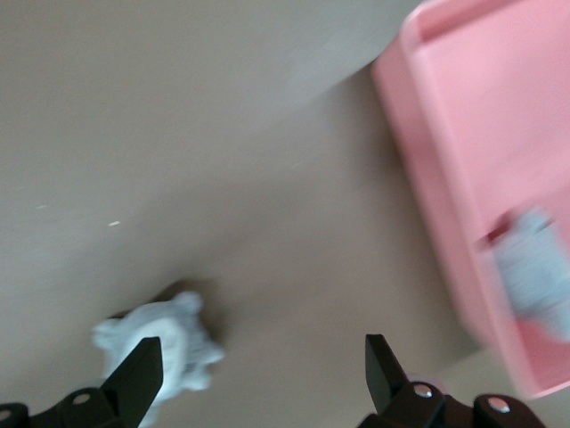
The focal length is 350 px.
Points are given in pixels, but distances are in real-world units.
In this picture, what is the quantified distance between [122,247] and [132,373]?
0.239m

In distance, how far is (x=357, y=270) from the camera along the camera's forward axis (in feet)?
1.165

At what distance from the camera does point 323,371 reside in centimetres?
37.6

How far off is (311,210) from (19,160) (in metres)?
0.272

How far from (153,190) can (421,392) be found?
0.942ft

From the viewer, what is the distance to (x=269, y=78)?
0.311 m

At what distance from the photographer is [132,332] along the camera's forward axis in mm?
315

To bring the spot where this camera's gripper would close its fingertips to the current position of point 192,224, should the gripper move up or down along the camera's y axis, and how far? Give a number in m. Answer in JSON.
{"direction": "up", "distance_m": 0.051}

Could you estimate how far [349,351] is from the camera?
14.70 inches

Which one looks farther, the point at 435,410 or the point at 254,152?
the point at 254,152

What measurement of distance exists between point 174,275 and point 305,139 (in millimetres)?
186

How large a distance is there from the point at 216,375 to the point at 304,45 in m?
0.342

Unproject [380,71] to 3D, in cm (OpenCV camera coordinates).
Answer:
(8.3, -12.7, 30.4)

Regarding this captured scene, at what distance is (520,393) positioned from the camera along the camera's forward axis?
399 mm

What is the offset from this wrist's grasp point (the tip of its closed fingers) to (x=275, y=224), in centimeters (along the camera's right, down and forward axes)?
(0.0, -5.1, 17.5)

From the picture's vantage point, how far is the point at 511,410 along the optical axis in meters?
0.092

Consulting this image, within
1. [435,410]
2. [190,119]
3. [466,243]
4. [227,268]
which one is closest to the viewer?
[435,410]

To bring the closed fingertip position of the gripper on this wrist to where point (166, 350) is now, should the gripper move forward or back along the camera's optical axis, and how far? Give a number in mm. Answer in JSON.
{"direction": "forward", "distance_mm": 146}

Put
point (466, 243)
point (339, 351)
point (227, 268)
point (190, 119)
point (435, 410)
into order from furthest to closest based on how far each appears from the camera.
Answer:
point (339, 351), point (227, 268), point (190, 119), point (466, 243), point (435, 410)

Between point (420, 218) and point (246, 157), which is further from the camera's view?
point (420, 218)

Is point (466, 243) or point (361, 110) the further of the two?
point (361, 110)

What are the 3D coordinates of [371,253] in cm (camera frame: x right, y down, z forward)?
(8.6, 3.9, 35.2)

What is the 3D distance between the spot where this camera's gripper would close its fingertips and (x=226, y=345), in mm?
219

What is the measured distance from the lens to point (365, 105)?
322 millimetres

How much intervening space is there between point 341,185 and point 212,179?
4.88 inches

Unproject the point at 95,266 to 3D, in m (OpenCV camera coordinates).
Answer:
(-0.187, 0.050, 0.334)

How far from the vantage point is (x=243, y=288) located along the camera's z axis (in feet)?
1.149
